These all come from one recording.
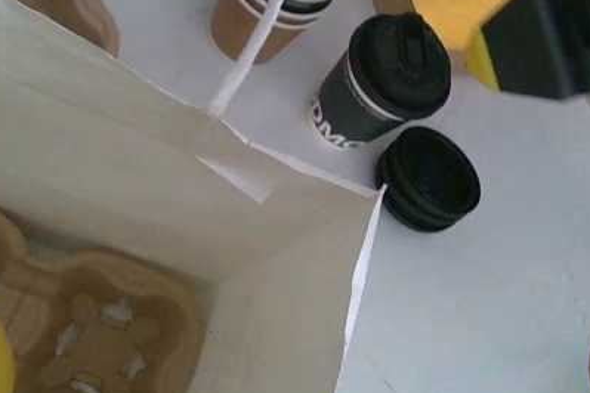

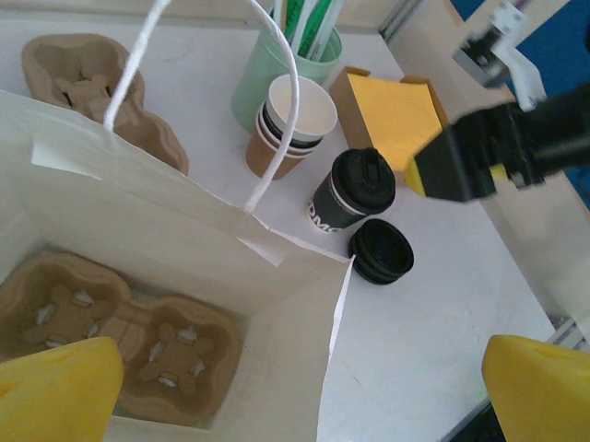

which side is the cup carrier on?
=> left
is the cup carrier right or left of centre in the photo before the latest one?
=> left
